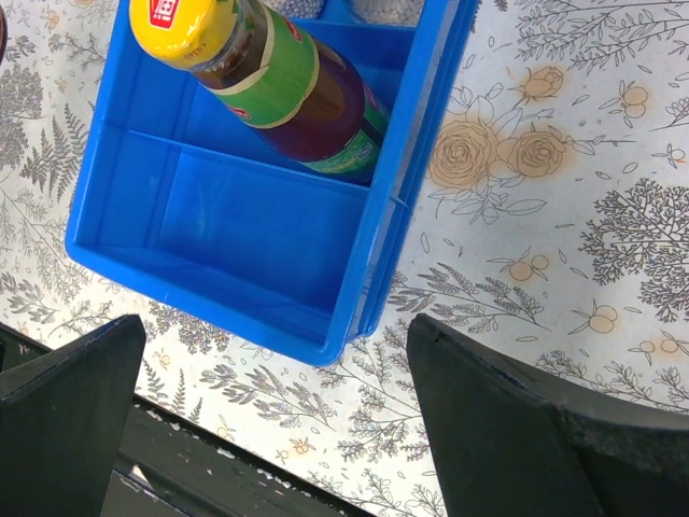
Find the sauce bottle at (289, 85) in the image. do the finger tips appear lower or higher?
lower
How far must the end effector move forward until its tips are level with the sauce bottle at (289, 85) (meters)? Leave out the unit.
0.074
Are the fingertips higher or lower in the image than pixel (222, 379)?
higher
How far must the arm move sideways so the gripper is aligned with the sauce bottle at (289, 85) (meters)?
0.005 right
